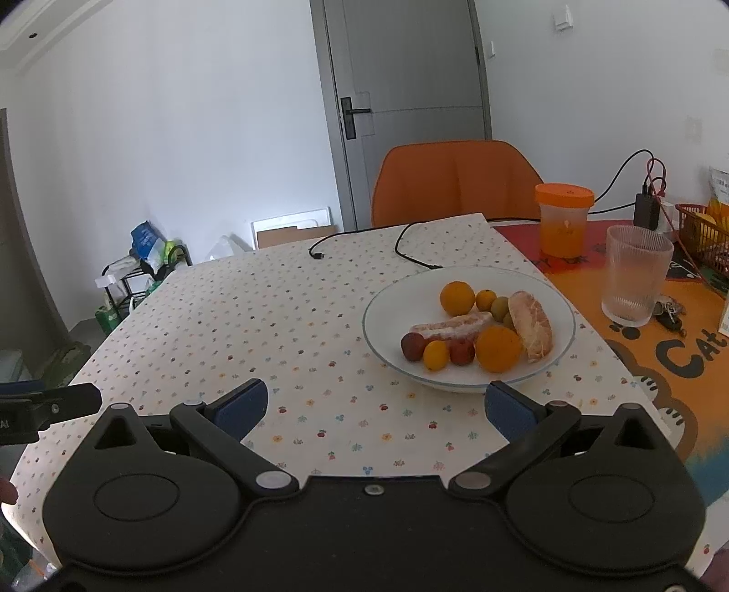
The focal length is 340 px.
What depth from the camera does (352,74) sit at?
152.6 cm

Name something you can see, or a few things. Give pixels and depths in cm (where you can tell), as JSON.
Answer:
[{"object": "white plate", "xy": [561, 310], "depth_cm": 31.0}, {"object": "black cable", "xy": [408, 258]}, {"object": "ribbed glass", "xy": [636, 283]}, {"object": "orange-lidded jar", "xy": [563, 219], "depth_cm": 46.9}, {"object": "orange chair", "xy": [456, 182], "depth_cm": 87.7}]

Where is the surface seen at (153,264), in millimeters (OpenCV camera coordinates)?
(-1325, -218, 1717)

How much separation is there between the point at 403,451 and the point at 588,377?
18.5 cm

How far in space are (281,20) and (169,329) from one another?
181.7cm

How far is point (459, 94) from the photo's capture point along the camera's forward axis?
1.60 metres

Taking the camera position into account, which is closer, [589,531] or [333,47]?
[589,531]

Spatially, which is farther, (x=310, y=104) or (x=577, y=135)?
(x=310, y=104)

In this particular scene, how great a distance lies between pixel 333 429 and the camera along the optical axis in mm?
269

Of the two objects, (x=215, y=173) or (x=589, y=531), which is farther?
(x=215, y=173)

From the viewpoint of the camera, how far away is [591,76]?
0.75m

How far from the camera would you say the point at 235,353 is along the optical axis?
15.14 inches

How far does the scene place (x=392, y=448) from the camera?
24.6 cm

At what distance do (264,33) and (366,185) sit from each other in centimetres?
109.9

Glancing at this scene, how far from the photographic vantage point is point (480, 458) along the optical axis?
224 mm

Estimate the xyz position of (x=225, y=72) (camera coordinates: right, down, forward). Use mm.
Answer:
(-832, -1277, 1447)

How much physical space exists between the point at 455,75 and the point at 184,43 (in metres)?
1.59

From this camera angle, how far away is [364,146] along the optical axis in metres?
1.73
